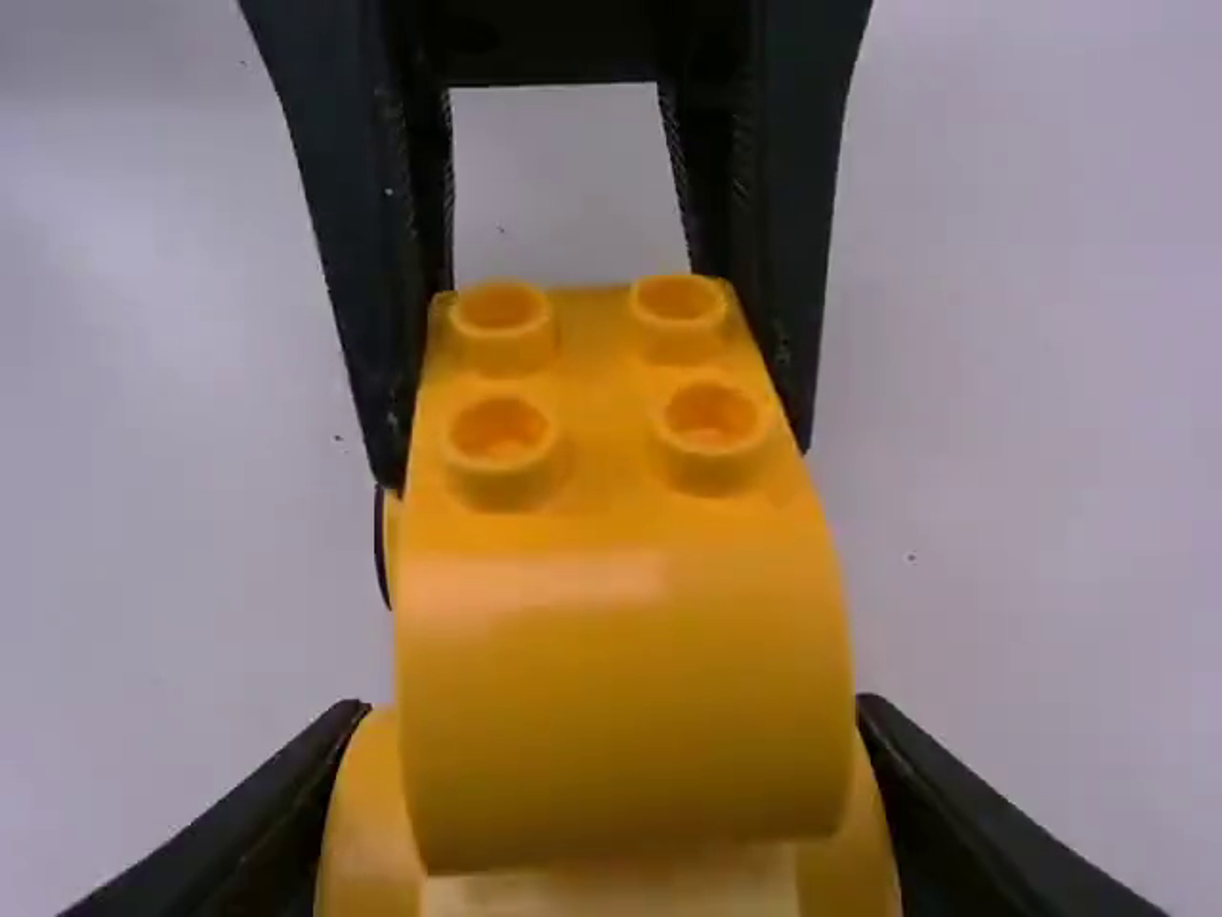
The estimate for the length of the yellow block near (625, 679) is 2.1 in.
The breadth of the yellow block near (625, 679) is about 1.3 in.
